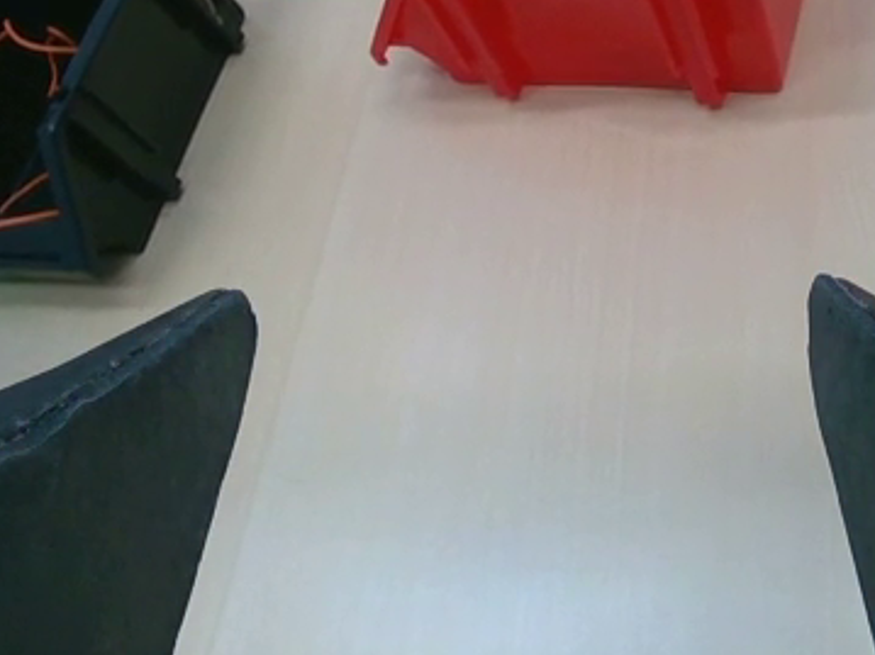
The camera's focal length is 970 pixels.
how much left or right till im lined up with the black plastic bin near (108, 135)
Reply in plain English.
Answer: The sideways correction needed to align the end effector with the black plastic bin near (108, 135) is 18.6 cm left.
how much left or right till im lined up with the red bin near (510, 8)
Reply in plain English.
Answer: The sideways correction needed to align the end effector with the red bin near (510, 8) is 1.2 cm left.
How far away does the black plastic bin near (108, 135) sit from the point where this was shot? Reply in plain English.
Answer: Measured from the camera, the black plastic bin near (108, 135) is 40.8 cm away.
